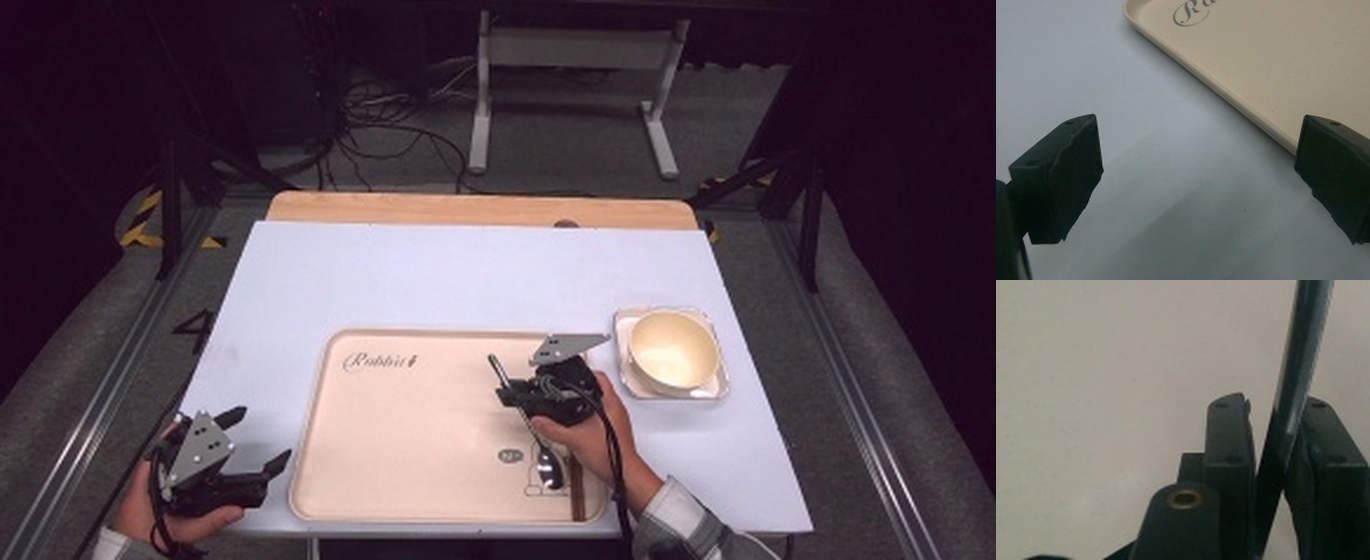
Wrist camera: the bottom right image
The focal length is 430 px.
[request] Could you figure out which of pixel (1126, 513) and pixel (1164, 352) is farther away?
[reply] pixel (1164, 352)
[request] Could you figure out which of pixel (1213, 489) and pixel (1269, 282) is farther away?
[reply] pixel (1269, 282)
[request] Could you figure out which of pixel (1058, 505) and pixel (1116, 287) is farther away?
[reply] pixel (1116, 287)
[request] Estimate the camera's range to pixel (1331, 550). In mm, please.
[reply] 74
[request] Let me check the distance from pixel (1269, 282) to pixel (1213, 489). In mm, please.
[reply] 135
